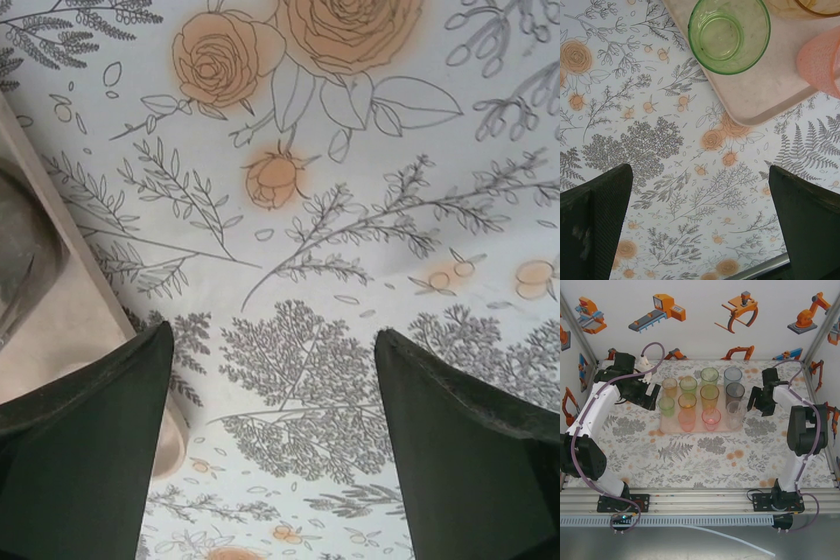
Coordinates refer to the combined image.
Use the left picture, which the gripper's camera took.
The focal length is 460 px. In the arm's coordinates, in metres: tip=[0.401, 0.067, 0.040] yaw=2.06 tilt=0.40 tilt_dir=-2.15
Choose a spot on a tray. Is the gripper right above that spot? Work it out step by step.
Tray: at (102, 313)
Going straight down, the gripper lands at: (289, 292)
Error right in the image ≈ -0.081 m
Error up in the image ≈ -0.019 m
Image right, in the arm's axes = (cos(yaw), sin(yaw)) = (cos(2.06), sin(2.06)) = (-0.470, 0.883)
Image up, in the arm's axes = (-sin(yaw), cos(yaw)) = (-0.883, -0.470)
Move = error right × image right + error up × image up = -0.081 × (-0.470, 0.883) + (-0.019) × (-0.883, -0.470) = (0.055, -0.063) m
Target = tip + move = (0.401, 0.067) + (0.055, -0.063) = (0.456, 0.004) m
Length of the move = √(0.055² + (-0.063)²) = 0.084 m
Lined up (within 0.02 m)? 0.084 ≥ 0.02, so no
